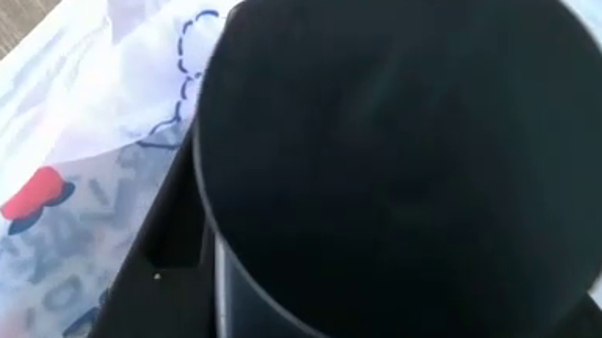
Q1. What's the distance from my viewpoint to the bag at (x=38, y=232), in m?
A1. 0.206 m.

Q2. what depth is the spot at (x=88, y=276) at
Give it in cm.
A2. 21.0 cm.

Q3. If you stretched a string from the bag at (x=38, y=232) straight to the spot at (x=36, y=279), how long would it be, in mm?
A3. 19 mm.

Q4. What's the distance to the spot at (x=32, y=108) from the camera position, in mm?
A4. 178 mm.

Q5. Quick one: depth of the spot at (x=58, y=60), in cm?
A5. 18.7 cm.

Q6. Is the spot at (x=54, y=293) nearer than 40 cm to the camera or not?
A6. Yes.

